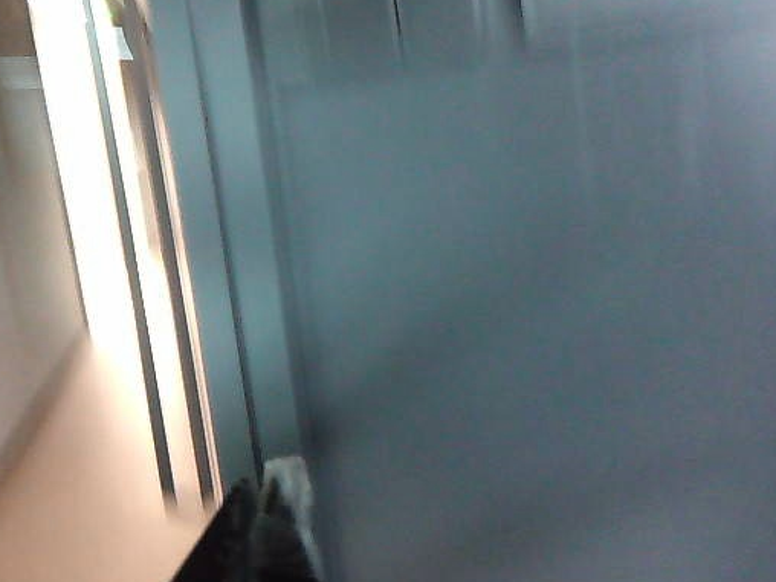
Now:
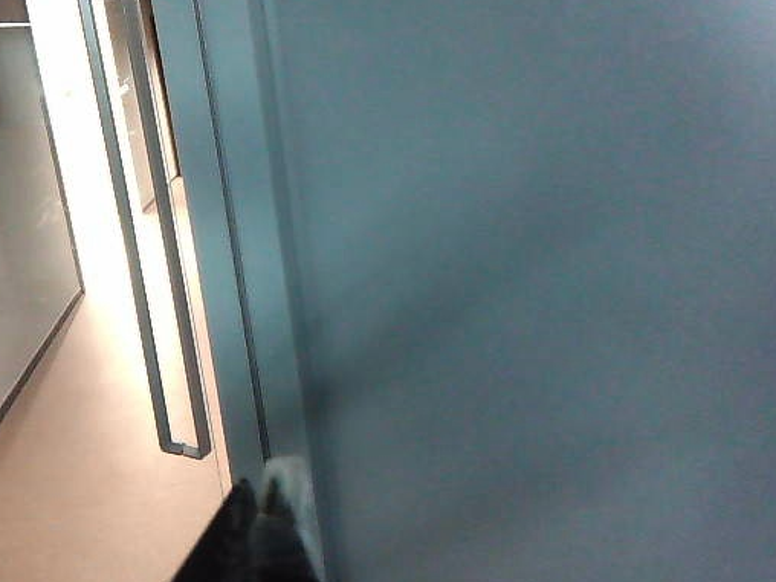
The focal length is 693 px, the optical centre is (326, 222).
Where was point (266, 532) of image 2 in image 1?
on the gripper
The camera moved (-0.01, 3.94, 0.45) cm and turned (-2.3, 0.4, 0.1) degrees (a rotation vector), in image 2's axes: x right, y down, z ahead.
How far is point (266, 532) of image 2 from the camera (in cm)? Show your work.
Match in image 1: it moves with the camera, so can't triangulate
Estimated depth ≈ 8.2 cm
